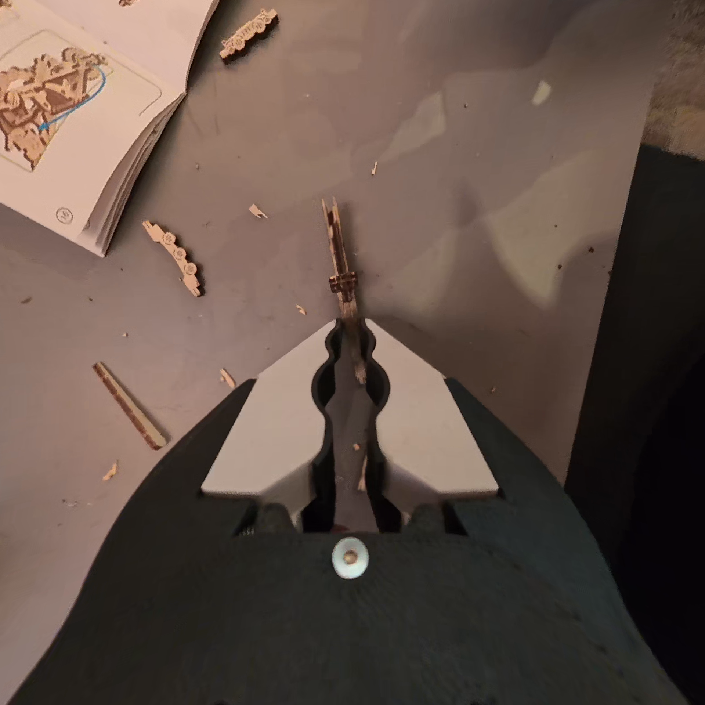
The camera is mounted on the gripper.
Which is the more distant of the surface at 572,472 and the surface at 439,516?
the surface at 572,472
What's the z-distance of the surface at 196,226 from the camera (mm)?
147 mm
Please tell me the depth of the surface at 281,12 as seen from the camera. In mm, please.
140 mm
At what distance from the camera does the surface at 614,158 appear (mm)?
153 mm
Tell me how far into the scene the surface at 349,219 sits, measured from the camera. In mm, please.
151 mm
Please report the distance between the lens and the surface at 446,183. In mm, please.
151 mm
